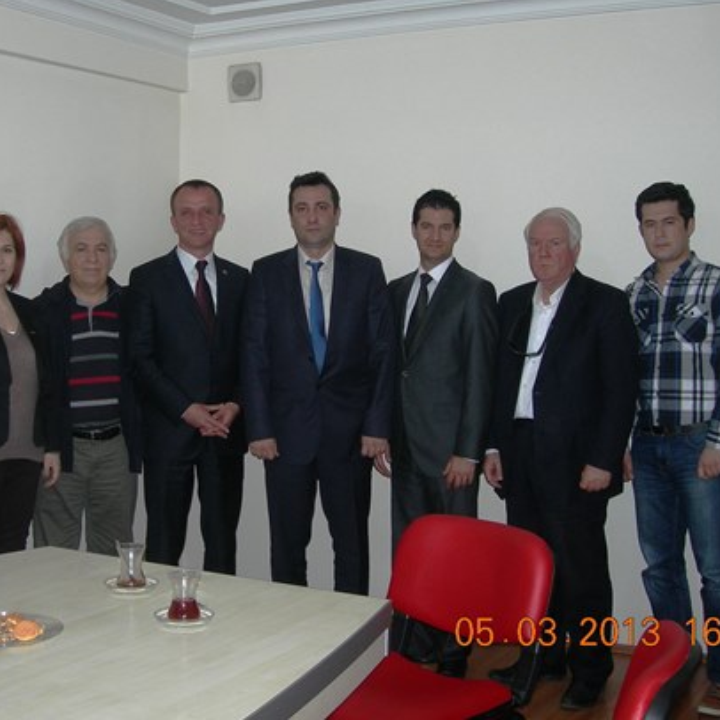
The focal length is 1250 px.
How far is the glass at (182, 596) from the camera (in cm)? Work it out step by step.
Edges: (184, 569), (184, 622)
True size ≈ 10.4 cm
Size in the image = 622 − 569 = 53 px
Depth = focal length × true size ÷ size in the image = 1250 × 10.4 ÷ 53 = 245.3 cm
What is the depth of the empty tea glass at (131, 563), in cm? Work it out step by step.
Edges: (131, 541), (131, 590)
True size ≈ 10.5 cm
Size in the image = 590 − 541 = 49 px
Depth = focal length × true size ÷ size in the image = 1250 × 10.5 ÷ 49 = 267.9 cm
